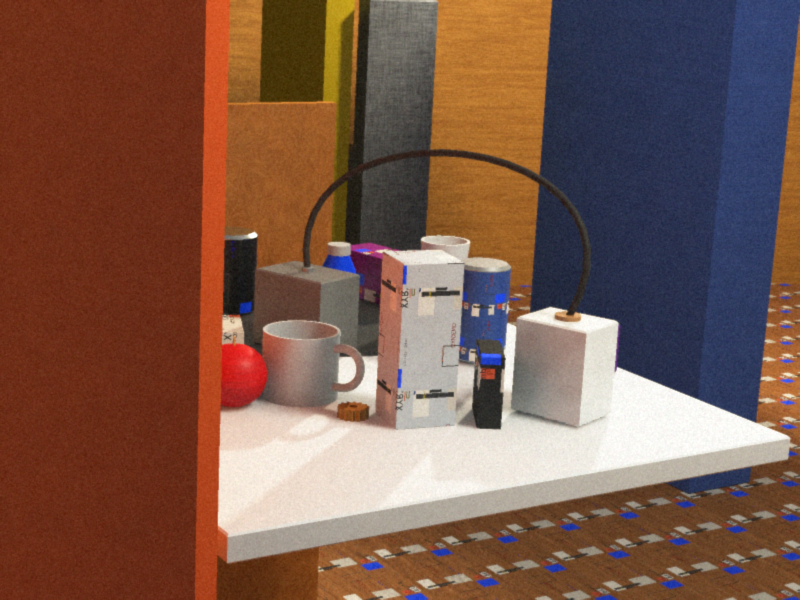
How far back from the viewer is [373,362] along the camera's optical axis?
1.864 m

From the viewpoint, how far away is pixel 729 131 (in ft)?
10.363

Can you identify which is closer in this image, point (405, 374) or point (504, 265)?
point (405, 374)

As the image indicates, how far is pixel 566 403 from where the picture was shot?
1.649 m

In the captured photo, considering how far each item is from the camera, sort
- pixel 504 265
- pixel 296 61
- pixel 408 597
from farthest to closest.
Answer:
pixel 296 61
pixel 408 597
pixel 504 265

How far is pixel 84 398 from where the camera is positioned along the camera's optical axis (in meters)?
1.491

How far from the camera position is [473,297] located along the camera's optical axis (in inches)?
72.69

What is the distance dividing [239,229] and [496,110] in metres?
3.159

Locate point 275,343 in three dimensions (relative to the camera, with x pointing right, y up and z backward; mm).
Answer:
(-136, -47, -1666)

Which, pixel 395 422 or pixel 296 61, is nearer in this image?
pixel 395 422

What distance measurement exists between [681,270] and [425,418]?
1.781 meters

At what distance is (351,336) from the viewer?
74.72 inches

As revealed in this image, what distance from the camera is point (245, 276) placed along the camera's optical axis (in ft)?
6.673

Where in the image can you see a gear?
(353, 411)

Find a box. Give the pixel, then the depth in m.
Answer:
(419, 338), 1.597 m

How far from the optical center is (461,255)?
203.7cm

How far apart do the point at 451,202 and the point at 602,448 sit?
11.845 ft

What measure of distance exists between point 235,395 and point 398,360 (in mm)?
182

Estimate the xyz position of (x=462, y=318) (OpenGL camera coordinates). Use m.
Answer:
(0.076, -0.023, -1.860)
